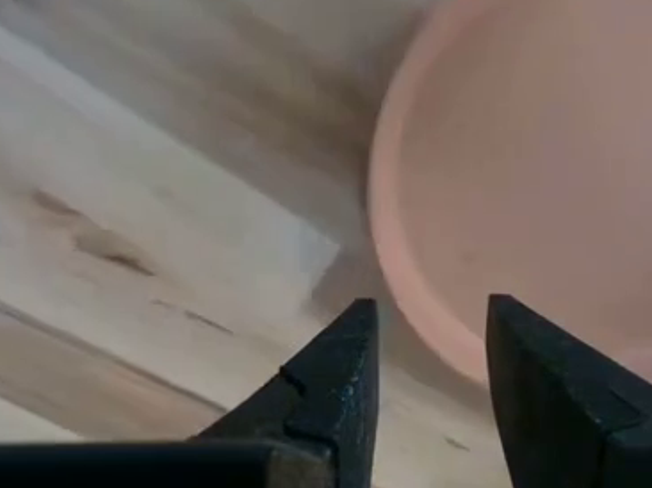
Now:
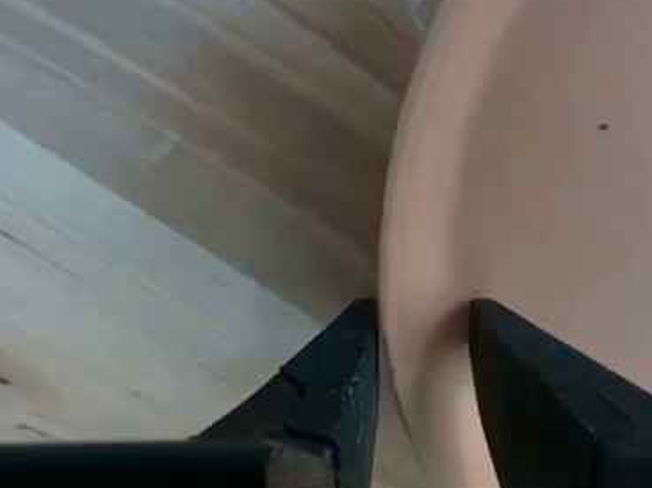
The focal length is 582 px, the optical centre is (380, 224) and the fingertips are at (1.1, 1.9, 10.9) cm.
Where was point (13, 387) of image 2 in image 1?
[156, 277]
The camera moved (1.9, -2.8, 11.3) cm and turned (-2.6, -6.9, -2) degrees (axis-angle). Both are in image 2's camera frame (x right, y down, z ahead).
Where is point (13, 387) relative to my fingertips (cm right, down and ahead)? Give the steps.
Same point in image 1: (156, 277)
Lens distortion: small
Without the rotation = (156, 277) rotated by (2.6, 6.9, 2) degrees = (233, 243)
Disparity in x = 233 - 13 = 220 px
Pixels from centre = 233 - 380 = -147 px
Depth = (focal length · move right - pixels from centre · move ahead) / disparity = (582 · 1.9 - (-147) · 11.3) / 220 = (1105.8 - (-1661.1)) / 220 = 2766.9 / 220 = 12.6 cm
Right of the camera ≈ -8.1 cm
Down from the camera ≈ 3.6 cm
Offset = (right, down, depth) - fingertips = (-8.1, 3.6, 12.6) - (1.1, 1.9, 10.9) = (-9.2, 1.7, 1.7) cm
Between the fingers? no
